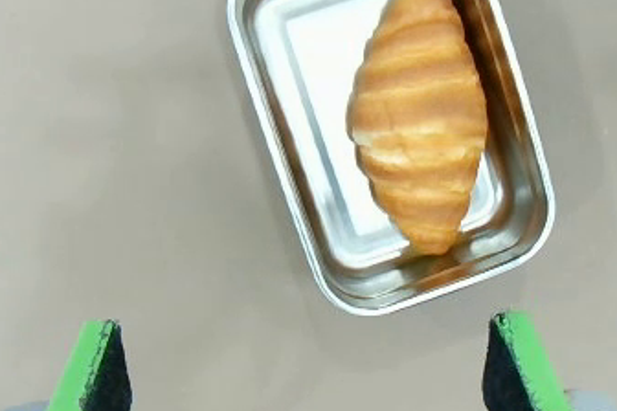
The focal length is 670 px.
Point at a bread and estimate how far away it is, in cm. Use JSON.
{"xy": [417, 122], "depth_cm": 32.1}
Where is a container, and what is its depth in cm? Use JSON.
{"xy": [307, 2], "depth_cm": 35.6}
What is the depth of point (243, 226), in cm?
37.0
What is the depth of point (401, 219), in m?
0.343
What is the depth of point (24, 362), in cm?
37.6
